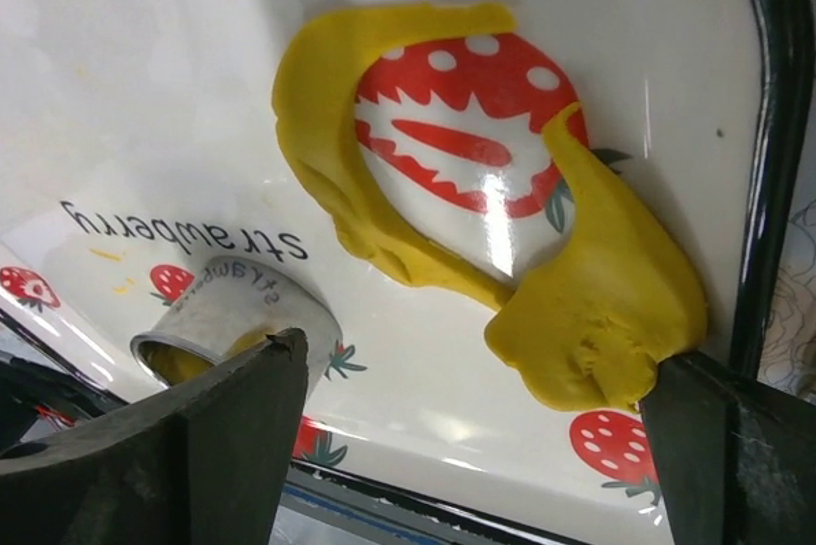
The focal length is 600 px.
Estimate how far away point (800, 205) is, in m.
0.109
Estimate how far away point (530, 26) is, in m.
0.099
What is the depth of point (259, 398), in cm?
11.5
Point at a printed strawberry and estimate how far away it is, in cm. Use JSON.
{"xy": [21, 280], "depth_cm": 29.2}
